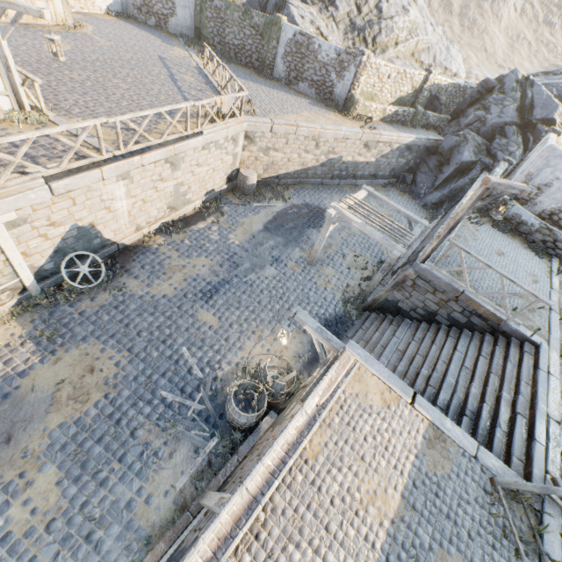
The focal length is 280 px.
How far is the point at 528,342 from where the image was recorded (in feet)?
26.7

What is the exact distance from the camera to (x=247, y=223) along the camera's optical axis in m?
13.6

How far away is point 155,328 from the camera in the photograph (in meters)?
8.88

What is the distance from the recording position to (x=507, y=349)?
8.15 m

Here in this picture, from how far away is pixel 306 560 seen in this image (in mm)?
3795

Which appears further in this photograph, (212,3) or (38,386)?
(212,3)

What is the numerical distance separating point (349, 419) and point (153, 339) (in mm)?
6269

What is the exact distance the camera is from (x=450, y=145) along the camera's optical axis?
62.6ft

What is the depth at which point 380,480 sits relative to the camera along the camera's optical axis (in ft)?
15.3

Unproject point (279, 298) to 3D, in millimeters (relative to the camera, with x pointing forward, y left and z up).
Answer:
(11008, 52, -671)

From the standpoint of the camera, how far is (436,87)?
20453mm

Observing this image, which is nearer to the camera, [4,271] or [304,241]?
[4,271]

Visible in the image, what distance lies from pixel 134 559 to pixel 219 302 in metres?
6.64

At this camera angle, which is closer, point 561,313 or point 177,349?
point 177,349

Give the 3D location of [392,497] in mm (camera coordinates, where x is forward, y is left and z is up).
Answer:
(4547, -1797, -3503)

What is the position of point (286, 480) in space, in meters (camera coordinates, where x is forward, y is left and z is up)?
(4.33, -0.09, -3.08)

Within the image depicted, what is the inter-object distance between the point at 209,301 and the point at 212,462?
495 cm

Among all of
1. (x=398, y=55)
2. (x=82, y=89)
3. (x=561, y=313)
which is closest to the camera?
(x=561, y=313)

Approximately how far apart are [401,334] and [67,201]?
11.2 meters

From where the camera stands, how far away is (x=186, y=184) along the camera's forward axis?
473 inches

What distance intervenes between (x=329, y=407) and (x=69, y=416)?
6347mm

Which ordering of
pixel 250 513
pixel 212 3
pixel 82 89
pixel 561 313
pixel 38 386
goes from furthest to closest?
pixel 212 3 > pixel 82 89 > pixel 561 313 > pixel 38 386 > pixel 250 513

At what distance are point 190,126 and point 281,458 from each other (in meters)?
12.1
